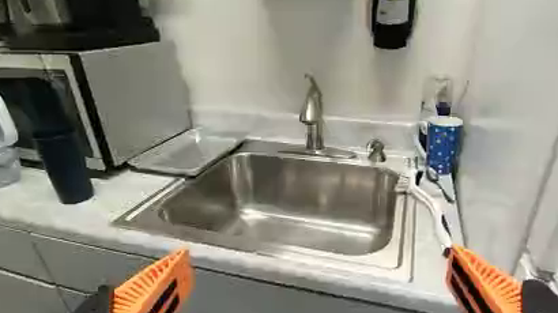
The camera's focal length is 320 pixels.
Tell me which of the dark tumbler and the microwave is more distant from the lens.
the microwave
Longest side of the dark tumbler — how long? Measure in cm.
15.6 centimeters
